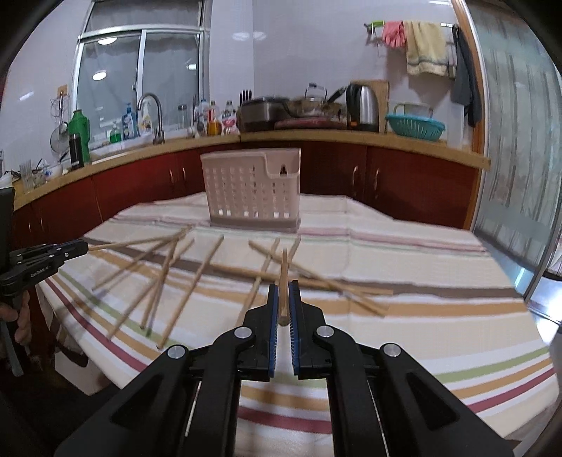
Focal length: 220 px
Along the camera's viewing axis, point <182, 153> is 868 millimetres out.
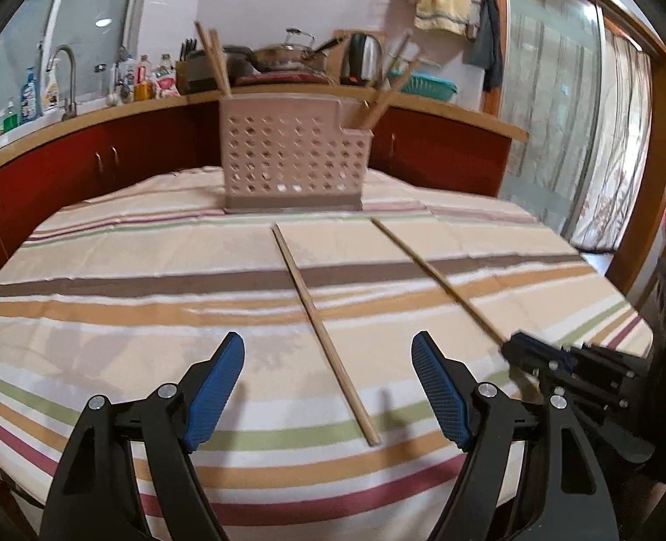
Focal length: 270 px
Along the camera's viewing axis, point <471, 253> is 286 millimetres out.
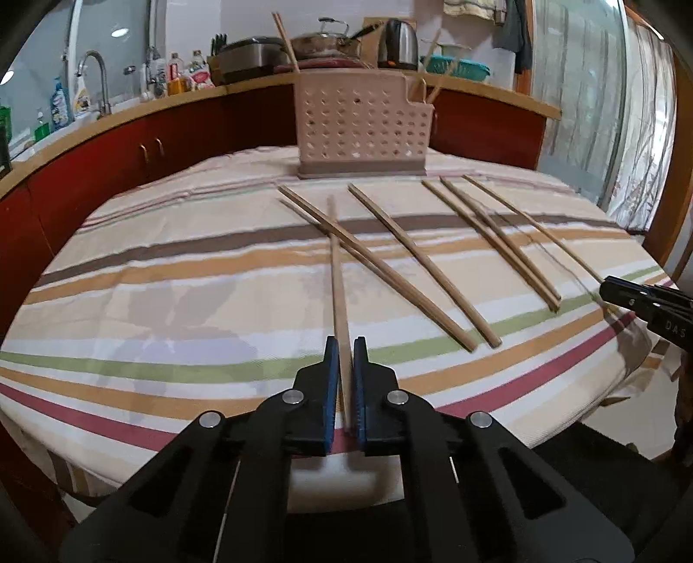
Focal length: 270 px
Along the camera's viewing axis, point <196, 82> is 799 millimetres out.
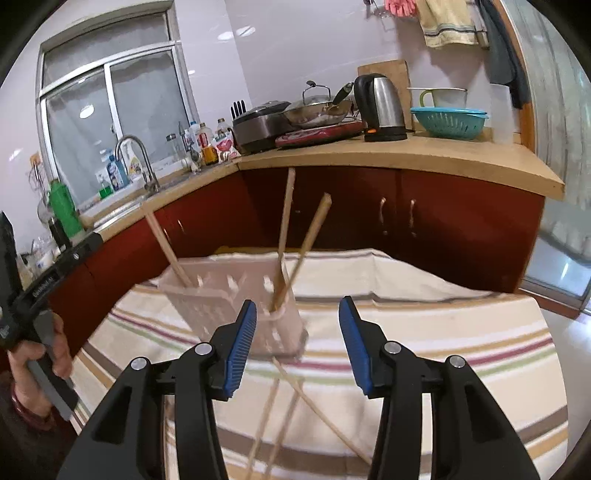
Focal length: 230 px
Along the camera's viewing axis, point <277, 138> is 908 millimetres out.
